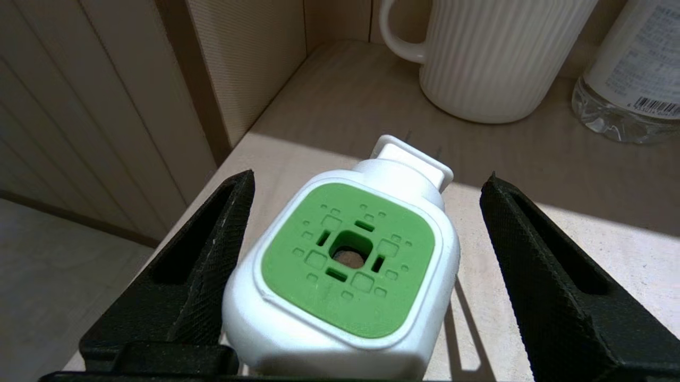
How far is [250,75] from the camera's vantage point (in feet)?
0.720

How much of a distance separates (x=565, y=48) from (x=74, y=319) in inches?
47.10

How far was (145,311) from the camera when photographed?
67 millimetres

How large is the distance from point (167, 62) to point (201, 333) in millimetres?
509

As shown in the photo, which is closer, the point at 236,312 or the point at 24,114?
the point at 236,312

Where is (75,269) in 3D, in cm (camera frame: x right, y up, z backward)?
(-78.6, -21.9, -102.6)

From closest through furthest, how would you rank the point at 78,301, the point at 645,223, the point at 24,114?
the point at 645,223, the point at 24,114, the point at 78,301

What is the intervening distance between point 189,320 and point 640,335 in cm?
8.8

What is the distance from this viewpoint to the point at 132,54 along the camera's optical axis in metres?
0.494

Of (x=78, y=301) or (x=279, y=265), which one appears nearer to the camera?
(x=279, y=265)

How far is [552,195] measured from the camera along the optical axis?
203mm

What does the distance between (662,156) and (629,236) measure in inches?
3.31

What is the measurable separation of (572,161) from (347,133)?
0.483 ft

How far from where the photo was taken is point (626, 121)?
219 mm

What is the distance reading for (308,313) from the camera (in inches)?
2.82

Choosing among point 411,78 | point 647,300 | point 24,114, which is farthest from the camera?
point 24,114

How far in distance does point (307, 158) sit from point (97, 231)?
1181mm

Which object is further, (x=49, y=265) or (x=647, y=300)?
(x=49, y=265)

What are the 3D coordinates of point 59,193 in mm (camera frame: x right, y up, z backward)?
(-845, 8, -1038)

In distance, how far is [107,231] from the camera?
110.9 centimetres

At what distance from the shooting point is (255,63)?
8.72 inches

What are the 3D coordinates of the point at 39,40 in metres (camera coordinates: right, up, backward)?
(-0.475, 0.248, -0.546)

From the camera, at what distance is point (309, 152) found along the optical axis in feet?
0.721
